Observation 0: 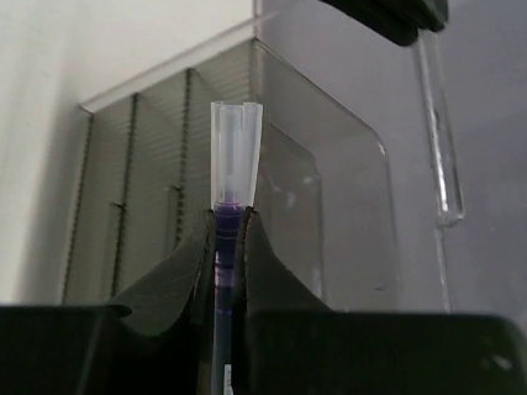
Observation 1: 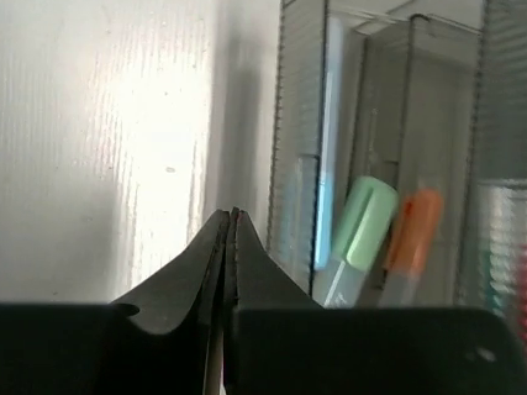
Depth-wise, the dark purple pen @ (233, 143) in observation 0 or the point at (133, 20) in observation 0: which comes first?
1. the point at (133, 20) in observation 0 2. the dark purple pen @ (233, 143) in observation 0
2. the dark purple pen @ (233, 143) in observation 0
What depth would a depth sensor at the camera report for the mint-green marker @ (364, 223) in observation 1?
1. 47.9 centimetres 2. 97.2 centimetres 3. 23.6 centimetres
3. 23.6 centimetres
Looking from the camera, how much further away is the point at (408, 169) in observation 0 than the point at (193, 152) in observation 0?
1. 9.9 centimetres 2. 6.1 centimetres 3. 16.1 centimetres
3. 16.1 centimetres
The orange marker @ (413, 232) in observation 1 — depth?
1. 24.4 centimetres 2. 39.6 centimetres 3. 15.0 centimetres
1. 24.4 centimetres
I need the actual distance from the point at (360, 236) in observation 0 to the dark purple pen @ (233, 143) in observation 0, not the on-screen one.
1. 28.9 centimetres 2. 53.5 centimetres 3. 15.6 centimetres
1. 28.9 centimetres
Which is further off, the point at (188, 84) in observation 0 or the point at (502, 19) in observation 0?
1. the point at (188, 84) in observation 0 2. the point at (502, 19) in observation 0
2. the point at (502, 19) in observation 0
